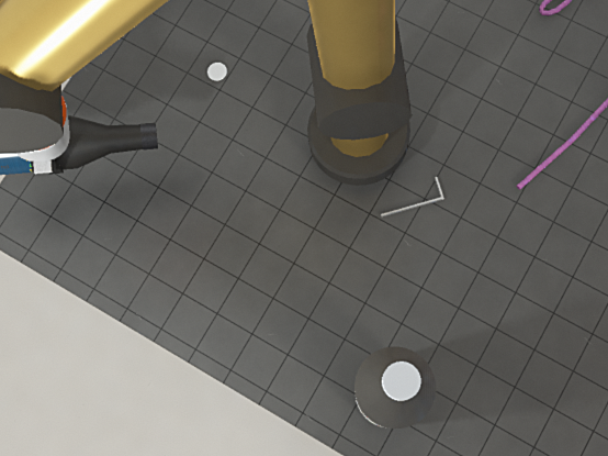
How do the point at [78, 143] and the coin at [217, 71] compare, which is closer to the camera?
The point at [78, 143].
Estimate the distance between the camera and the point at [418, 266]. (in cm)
93.0 centimeters.
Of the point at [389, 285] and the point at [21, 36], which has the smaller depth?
The point at [21, 36].
